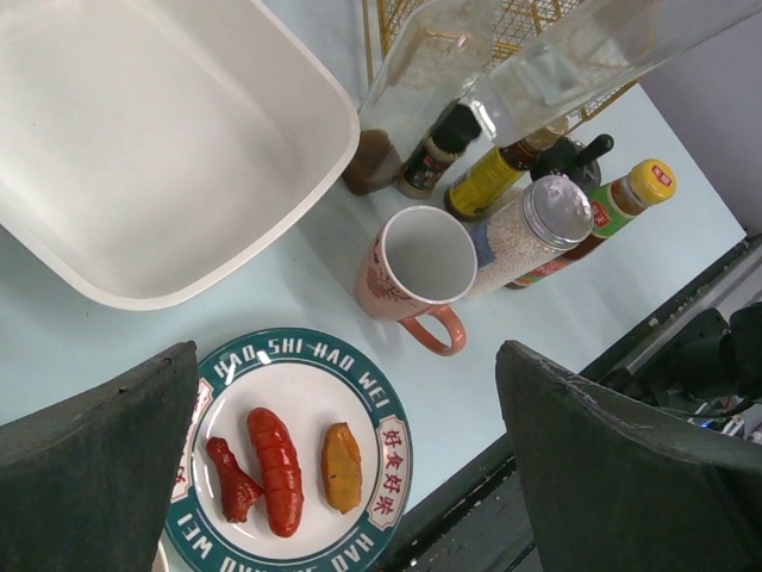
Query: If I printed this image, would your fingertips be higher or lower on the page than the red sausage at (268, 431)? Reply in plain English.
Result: The fingertips are higher in the image.
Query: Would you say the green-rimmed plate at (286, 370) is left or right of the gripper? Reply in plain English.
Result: Left, judging by the image.
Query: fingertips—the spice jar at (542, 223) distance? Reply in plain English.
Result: My estimate: 28.7cm.
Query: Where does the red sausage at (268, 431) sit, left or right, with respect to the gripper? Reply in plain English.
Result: I'm going with left.
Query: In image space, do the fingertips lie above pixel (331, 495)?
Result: Yes.
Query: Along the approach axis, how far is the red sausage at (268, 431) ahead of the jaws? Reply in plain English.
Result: Estimated 8.3cm.
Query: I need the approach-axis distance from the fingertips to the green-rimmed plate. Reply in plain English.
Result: 13.9cm in the pointing direction.
